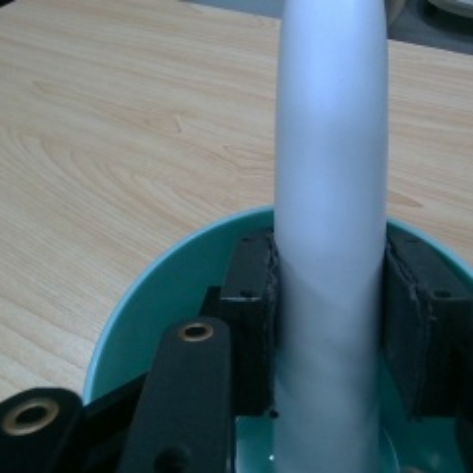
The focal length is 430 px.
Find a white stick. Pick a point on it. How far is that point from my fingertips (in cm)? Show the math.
Where the fingertips would meet: at (322, 261), depth ~ 11.2 cm
White stick: at (332, 127), depth ~ 8.5 cm
Forward = object depth - fingertip depth = 8.5 - 11.2 = -2.7 cm
Right of the fingertips ~ 0.0 cm
Down from the fingertips ~ -2.8 cm
Straight-line distance = sqrt(forward**2 + right**2 + down**2) = sqrt((-2.7)**2 + 0.0**2 + (-2.8)**2) = 3.9 cm
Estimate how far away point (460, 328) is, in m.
0.071
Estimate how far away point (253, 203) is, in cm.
25.3
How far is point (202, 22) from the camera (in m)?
0.415
